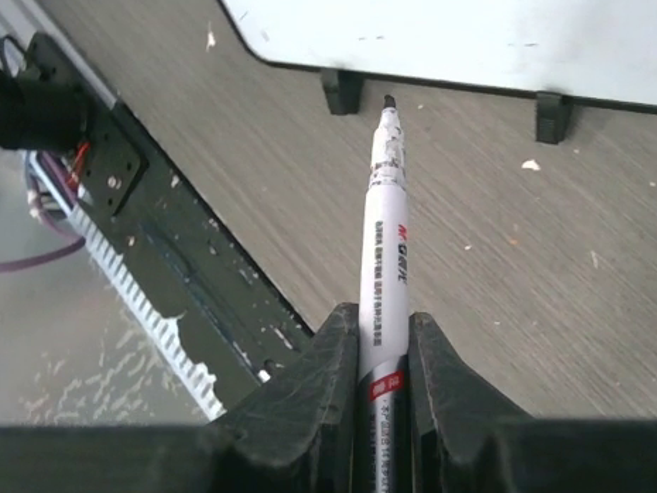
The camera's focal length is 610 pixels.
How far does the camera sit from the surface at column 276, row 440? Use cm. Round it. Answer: 7cm.
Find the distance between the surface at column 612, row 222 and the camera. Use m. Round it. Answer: 0.32m.
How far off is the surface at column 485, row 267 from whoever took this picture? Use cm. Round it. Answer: 37cm.
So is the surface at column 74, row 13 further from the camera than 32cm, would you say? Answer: Yes.
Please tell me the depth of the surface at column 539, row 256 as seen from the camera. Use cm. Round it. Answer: 35cm.
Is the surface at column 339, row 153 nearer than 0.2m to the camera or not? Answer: No.
